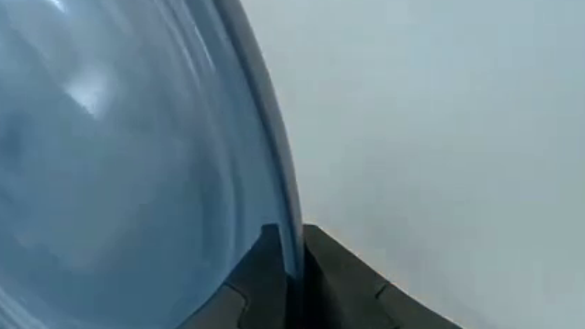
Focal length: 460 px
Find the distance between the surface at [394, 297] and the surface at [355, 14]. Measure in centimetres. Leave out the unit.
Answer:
26.0
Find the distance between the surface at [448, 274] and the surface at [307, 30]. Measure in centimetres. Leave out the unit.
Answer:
18.0
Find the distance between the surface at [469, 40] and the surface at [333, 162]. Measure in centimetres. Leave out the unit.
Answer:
11.2
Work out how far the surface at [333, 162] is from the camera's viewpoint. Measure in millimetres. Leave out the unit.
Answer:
302
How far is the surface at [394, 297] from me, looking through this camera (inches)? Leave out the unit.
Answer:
2.8
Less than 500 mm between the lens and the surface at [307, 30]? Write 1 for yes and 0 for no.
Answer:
1
